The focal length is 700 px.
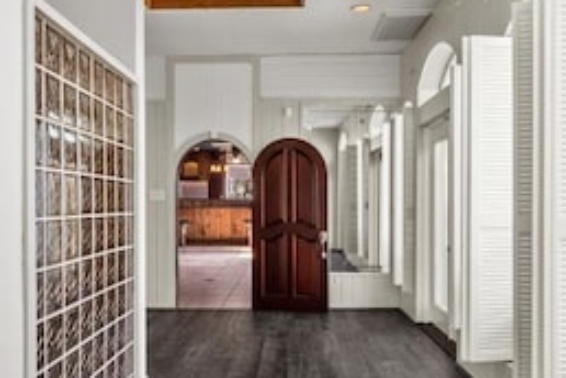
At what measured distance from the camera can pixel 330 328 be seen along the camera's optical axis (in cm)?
726

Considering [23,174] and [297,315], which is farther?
[297,315]

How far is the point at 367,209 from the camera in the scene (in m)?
9.26

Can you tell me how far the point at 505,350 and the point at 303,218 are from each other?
439cm

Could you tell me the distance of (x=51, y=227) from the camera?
3003 millimetres

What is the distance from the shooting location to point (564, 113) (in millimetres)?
2973

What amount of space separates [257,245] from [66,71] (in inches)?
212

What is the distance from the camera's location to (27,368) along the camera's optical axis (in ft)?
8.89

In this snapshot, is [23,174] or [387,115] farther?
[387,115]

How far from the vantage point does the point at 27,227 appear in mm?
2713

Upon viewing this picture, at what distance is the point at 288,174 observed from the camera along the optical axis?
27.6 ft

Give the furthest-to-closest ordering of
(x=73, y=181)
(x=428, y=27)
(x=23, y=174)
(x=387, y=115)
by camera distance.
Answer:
(x=387, y=115), (x=428, y=27), (x=73, y=181), (x=23, y=174)

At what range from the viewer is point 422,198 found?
695cm

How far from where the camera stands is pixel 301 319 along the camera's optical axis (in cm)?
780

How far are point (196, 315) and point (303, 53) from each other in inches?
132

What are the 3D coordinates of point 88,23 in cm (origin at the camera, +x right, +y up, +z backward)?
(-129, 110, -463)

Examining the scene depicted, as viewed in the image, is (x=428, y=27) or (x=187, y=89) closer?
(x=428, y=27)

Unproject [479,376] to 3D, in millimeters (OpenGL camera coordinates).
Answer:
(1382, -1328, -4946)

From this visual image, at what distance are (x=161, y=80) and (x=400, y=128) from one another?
296 cm

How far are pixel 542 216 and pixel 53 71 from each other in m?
2.20

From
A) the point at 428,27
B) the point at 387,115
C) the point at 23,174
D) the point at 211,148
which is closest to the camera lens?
the point at 23,174

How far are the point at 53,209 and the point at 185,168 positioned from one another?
678 inches

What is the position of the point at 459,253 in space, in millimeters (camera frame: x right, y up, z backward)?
(1117, -414, -4466)
